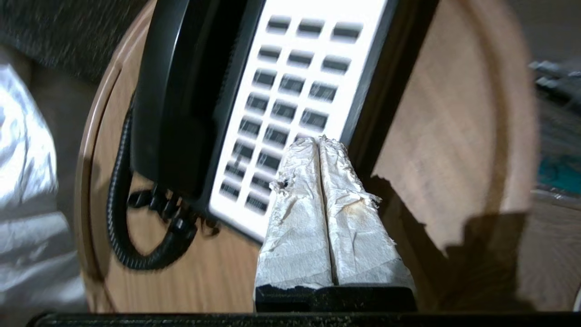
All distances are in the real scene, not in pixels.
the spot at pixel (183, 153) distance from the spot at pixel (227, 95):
5 centimetres
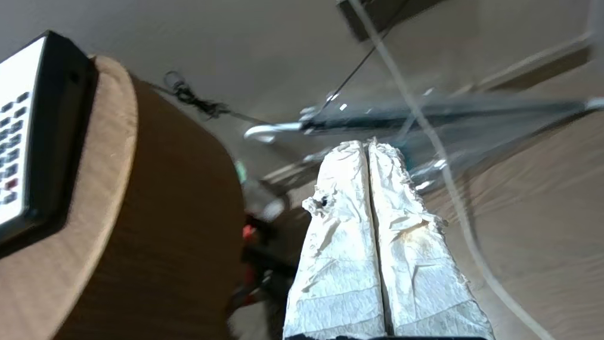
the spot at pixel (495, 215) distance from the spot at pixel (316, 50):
47 centimetres
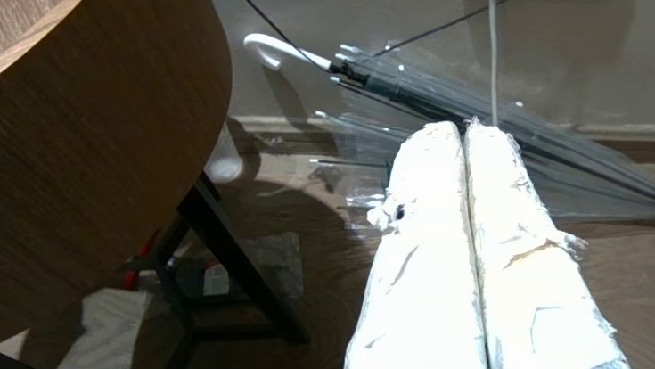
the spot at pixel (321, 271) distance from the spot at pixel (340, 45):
33 centimetres
